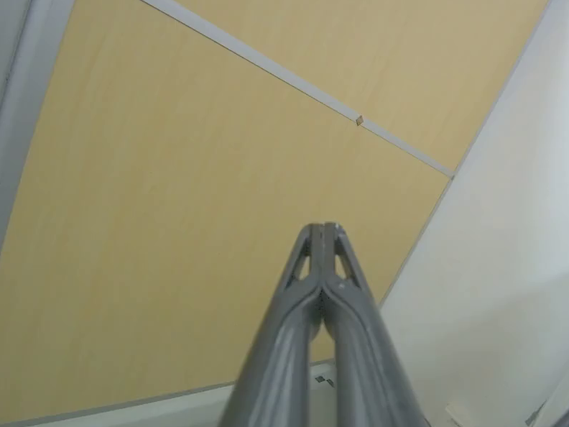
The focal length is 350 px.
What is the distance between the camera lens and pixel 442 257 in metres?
1.008

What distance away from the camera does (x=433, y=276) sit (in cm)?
102.5

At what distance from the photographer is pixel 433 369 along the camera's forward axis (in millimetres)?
994

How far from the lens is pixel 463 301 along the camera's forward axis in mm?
947

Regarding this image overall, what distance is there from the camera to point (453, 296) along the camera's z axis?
97.1cm

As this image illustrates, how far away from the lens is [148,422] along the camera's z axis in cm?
76.9

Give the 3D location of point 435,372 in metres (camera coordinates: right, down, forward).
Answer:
(0.444, 0.474, 0.990)

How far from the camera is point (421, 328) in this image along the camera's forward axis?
103.7 centimetres

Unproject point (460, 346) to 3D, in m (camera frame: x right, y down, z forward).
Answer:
(0.497, 0.381, 0.942)

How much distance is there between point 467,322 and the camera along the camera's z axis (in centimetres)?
93.5

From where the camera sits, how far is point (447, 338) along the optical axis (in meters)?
0.973
